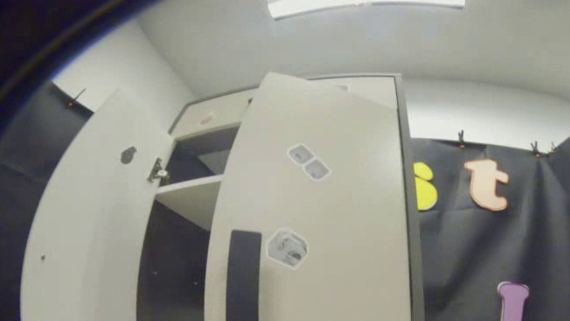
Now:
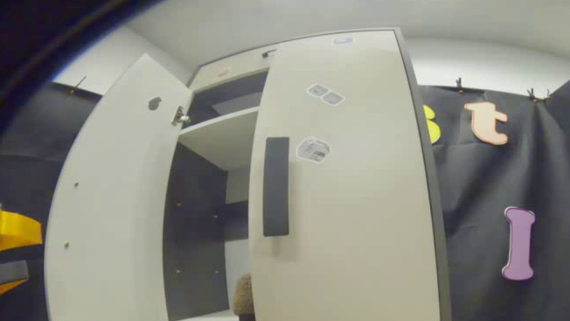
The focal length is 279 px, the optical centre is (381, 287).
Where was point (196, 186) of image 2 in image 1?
[174, 251]
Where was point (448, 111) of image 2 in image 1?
[446, 170]
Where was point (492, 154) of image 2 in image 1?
[490, 221]
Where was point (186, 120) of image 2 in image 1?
[164, 175]
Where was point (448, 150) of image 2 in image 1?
[443, 216]
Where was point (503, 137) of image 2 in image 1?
[502, 202]
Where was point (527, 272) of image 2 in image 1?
out of view
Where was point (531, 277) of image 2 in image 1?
out of view
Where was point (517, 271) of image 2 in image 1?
out of view
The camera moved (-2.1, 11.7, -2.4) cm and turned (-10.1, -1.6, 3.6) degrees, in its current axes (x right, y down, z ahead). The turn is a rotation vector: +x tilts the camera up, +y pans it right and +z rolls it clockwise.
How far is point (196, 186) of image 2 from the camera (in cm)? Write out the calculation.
In image 1: (174, 251)
Lens distortion: too large to triangulate
Depth by eye: about 50.5 cm
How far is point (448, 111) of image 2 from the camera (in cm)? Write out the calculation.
In image 1: (446, 170)
Lens distortion: too large to triangulate
Depth by eye: about 89.2 cm
